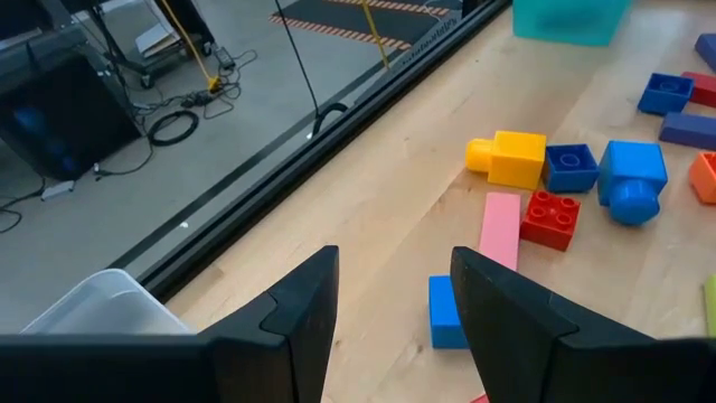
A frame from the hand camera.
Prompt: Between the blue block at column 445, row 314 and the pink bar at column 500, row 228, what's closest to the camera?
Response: blue block

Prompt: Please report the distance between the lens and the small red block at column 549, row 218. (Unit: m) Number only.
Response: 0.244

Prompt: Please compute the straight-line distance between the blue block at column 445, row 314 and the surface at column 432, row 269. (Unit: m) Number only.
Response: 0.057

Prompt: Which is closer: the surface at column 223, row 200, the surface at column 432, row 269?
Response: surface at column 432, row 269

